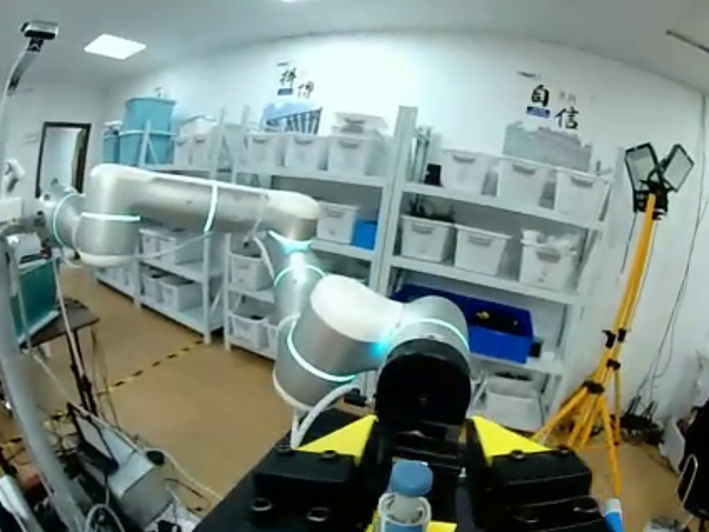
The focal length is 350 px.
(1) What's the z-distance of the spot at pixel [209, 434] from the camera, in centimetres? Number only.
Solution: 166.1
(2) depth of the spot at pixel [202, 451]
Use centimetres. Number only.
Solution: 152.4
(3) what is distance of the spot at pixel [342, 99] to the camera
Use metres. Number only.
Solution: 2.504
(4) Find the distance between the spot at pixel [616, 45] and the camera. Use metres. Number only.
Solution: 1.488
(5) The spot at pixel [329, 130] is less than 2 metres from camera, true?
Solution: No.
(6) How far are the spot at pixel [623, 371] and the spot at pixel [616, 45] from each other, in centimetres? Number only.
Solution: 230.5
